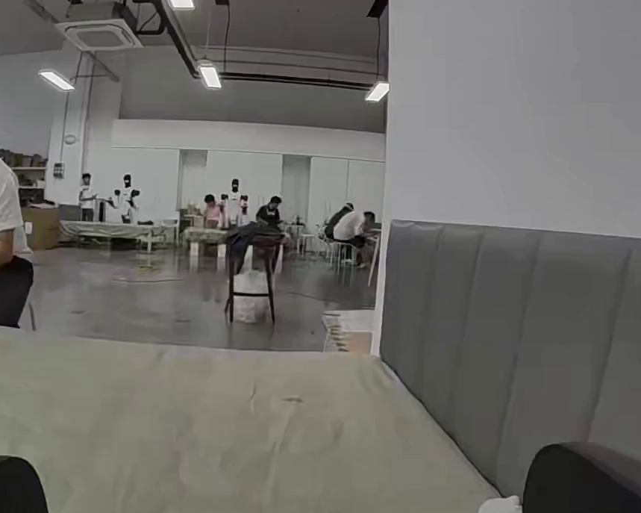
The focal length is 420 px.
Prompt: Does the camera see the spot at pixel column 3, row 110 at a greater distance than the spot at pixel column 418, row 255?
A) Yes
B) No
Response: A) Yes

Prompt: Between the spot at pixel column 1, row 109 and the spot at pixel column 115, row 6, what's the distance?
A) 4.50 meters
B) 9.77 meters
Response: A) 4.50 meters

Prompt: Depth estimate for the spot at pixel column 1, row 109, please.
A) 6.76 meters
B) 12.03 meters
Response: A) 6.76 meters

